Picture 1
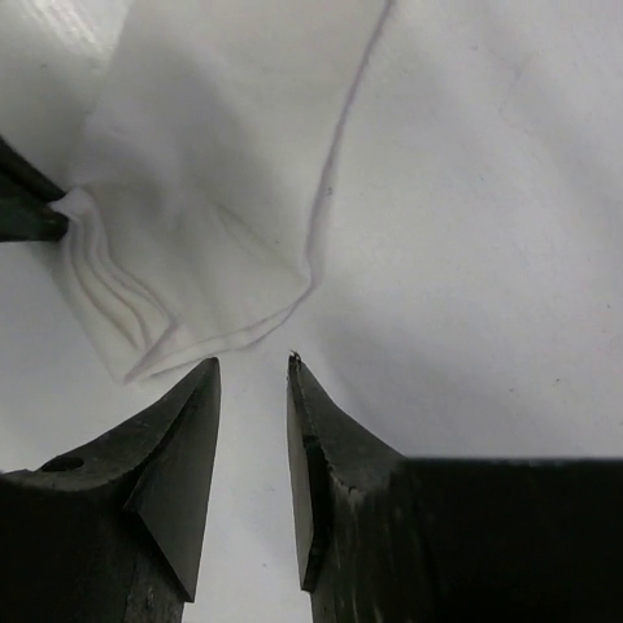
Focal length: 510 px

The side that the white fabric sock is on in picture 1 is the left.
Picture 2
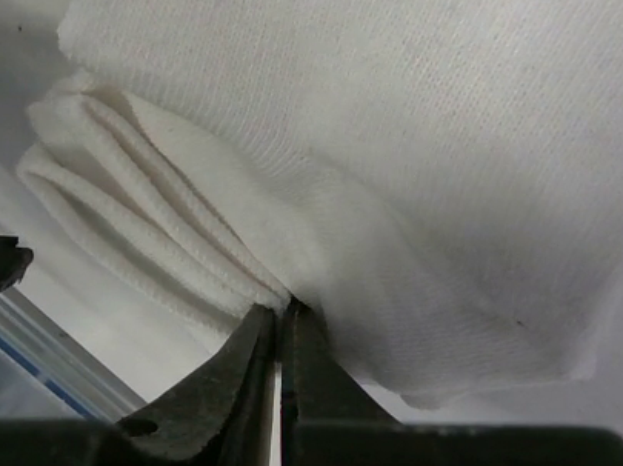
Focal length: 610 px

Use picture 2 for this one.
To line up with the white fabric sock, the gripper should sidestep right.
